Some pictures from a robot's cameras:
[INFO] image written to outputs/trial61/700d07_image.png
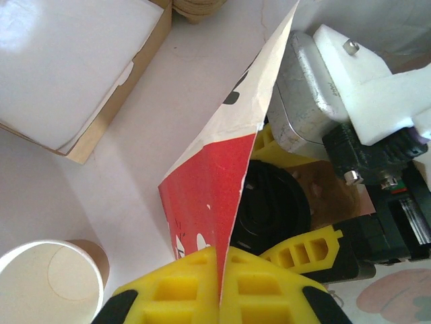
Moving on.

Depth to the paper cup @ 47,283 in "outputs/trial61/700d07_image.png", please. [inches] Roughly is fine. The depth of the paper cup @ 47,283 in "outputs/trial61/700d07_image.png" is 11 inches.
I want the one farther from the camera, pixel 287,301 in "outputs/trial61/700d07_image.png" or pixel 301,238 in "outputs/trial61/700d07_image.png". Comparing pixel 287,301 in "outputs/trial61/700d07_image.png" with pixel 301,238 in "outputs/trial61/700d07_image.png", the object at greater depth is pixel 301,238 in "outputs/trial61/700d07_image.png".
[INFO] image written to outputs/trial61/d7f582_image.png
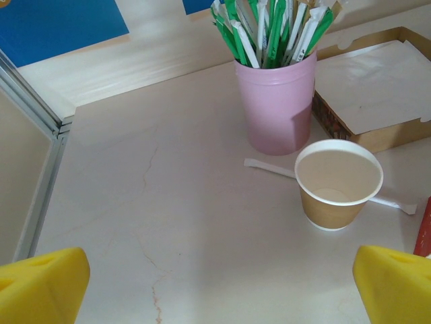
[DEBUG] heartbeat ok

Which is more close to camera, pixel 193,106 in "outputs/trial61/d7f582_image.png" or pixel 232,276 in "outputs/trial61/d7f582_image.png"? Comparing how far pixel 193,106 in "outputs/trial61/d7f582_image.png" and pixel 232,276 in "outputs/trial61/d7f582_image.png" are from the camera, the nearer is pixel 232,276 in "outputs/trial61/d7f582_image.png".
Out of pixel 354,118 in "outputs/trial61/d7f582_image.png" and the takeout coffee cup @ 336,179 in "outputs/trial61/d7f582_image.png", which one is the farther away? Measured from the camera, the farther of pixel 354,118 in "outputs/trial61/d7f582_image.png" and the takeout coffee cup @ 336,179 in "outputs/trial61/d7f582_image.png" is pixel 354,118 in "outputs/trial61/d7f582_image.png".
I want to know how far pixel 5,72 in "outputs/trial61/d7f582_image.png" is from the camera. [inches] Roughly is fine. Along the camera's viewing axis, pixel 5,72 in "outputs/trial61/d7f582_image.png" is 21 inches out.
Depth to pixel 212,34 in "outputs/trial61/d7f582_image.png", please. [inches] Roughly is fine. Pixel 212,34 in "outputs/trial61/d7f582_image.png" sits 23 inches from the camera.
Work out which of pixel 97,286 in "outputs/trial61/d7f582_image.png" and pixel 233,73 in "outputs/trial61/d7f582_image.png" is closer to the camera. The nearer to the camera, of pixel 97,286 in "outputs/trial61/d7f582_image.png" and pixel 233,73 in "outputs/trial61/d7f582_image.png", is pixel 97,286 in "outputs/trial61/d7f582_image.png".
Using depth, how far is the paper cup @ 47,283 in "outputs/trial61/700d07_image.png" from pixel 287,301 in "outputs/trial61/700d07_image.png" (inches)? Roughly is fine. Going straight from the paper cup @ 47,283 in "outputs/trial61/700d07_image.png" to pixel 287,301 in "outputs/trial61/700d07_image.png" covers 12 inches.
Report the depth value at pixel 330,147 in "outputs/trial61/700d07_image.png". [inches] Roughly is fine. Pixel 330,147 in "outputs/trial61/700d07_image.png" is at a depth of 3 inches.
